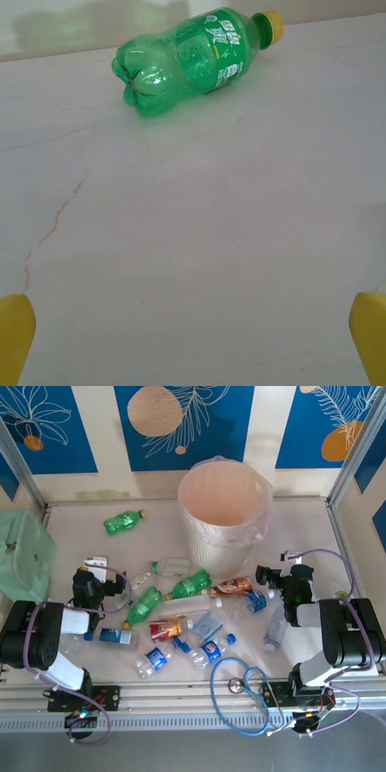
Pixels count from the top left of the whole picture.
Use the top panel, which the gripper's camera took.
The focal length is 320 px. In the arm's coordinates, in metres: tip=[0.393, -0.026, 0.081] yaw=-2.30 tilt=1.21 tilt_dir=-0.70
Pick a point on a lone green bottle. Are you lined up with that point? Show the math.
Lone green bottle: pixel (193, 58)
Where the gripper would land if lowered straight down: (200, 370)
Gap right in the image ≈ 0.003 m
Gap up in the image ≈ 0.207 m
Image right, in the arm's axes = (cos(yaw), sin(yaw)) = (cos(-2.30), sin(-2.30)) = (-0.666, -0.746)
Image up, in the arm's axes = (-sin(yaw), cos(yaw)) = (0.746, -0.666)
Move = gap right × image right + gap up × image up = 0.003 × (-0.666, -0.746) + 0.207 × (0.746, -0.666) = (0.152, -0.140) m
Target = tip + move = (0.393, -0.026) + (0.152, -0.140) = (0.545, -0.166) m
Length of the move = √(0.152² + (-0.140)²) = 0.207 m
Lined up (within 0.02 m)? 0.207 ≥ 0.02, so no
